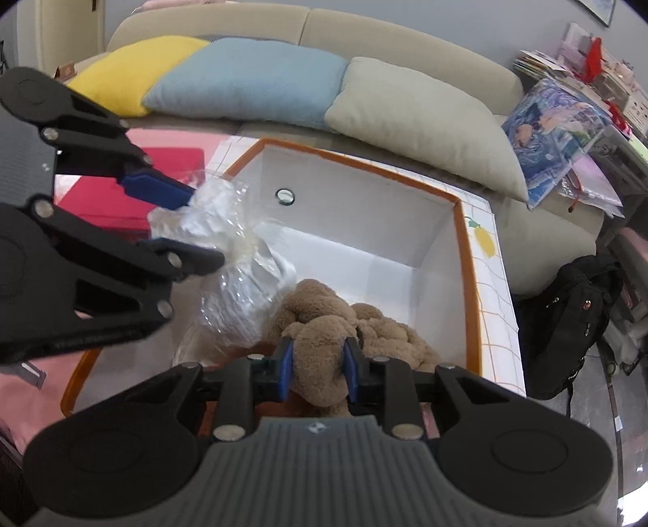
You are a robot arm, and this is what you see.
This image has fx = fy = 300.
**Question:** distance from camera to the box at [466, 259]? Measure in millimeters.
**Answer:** Somewhere near 230 mm.

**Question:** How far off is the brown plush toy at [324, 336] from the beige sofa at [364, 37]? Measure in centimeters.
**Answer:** approx 122.0 cm

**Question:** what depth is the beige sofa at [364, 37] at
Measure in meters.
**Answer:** Its depth is about 0.895 m.

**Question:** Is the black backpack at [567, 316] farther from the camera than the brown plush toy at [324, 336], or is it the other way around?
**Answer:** the black backpack

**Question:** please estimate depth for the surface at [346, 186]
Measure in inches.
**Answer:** Maybe 11.8 in.

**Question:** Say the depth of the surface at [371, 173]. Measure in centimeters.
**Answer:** 28.3 cm.

